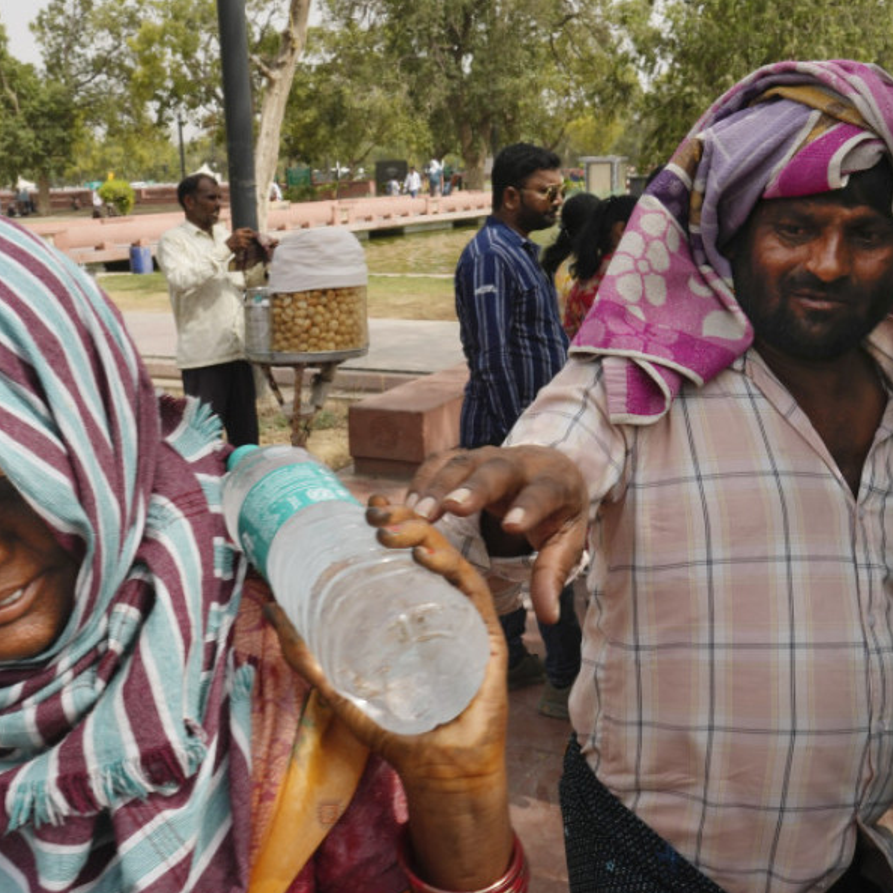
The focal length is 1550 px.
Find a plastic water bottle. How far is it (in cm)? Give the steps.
Position in the image: (354, 594)
Edge pixels: (233, 451), (459, 710)
Size in the image = √((459 - 233)² + (710 - 451)²) = 344 px
Physical size ≈ 22.3 cm
Depth = focal length · physical size / size in the image = 1550 · 22.3 / 344 = 100.5 cm
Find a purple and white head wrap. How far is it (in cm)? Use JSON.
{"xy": [719, 196], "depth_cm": 136.4}
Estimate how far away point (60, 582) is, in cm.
108.9
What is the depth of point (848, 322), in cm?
136.1
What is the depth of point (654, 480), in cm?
135.5
